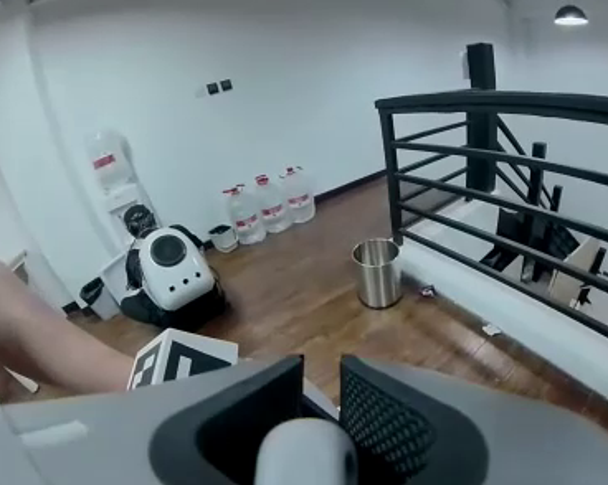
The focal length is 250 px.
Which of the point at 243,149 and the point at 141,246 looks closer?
the point at 141,246

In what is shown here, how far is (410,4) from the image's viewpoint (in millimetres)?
2147

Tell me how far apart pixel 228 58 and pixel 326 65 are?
950mm

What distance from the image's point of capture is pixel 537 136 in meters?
3.68

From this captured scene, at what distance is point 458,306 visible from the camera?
44.41 inches

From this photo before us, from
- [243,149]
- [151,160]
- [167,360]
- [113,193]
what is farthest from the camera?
[243,149]

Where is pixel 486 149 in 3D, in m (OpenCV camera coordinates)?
(1.422, -0.727, 1.577)

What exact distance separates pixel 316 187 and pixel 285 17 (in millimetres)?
1708

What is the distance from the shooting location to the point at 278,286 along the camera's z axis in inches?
65.82

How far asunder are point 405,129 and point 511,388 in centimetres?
282.9

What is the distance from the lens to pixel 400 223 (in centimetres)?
144.4

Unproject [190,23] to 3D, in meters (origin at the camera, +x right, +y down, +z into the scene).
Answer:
(-0.975, -1.777, 1.551)

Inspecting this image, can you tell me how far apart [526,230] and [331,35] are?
358.8cm

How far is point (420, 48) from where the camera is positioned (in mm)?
2444

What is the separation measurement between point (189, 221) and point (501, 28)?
609.3cm

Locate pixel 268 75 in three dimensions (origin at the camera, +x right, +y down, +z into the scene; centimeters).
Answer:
(-34.4, -150.3, 197.6)

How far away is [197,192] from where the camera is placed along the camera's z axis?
210.4cm

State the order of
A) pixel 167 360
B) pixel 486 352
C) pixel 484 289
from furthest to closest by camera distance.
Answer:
pixel 484 289 > pixel 486 352 > pixel 167 360

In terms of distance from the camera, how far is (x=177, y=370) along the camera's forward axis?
0.520ft

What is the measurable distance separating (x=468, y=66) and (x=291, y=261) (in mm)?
2040

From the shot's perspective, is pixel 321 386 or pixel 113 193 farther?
pixel 113 193

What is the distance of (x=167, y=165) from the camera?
1.93 m

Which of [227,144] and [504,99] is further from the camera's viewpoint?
[227,144]
